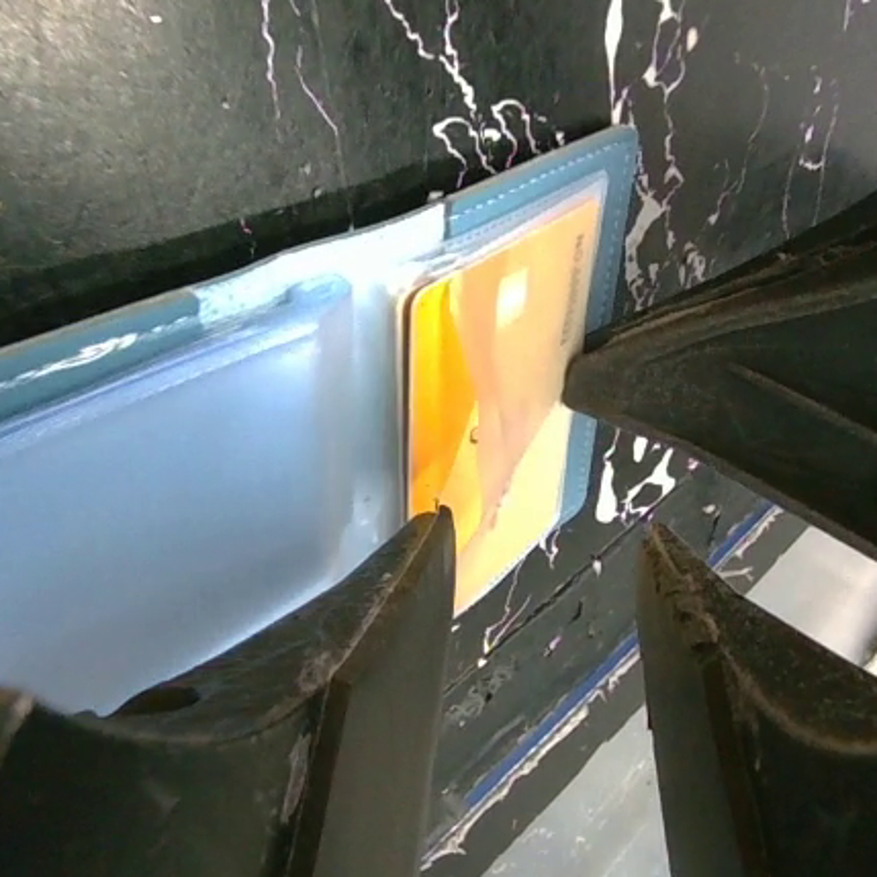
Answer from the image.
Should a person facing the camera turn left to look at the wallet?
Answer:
no
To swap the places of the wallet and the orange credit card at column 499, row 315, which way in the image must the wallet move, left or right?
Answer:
right
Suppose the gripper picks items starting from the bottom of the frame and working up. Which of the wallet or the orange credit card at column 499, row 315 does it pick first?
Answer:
the wallet
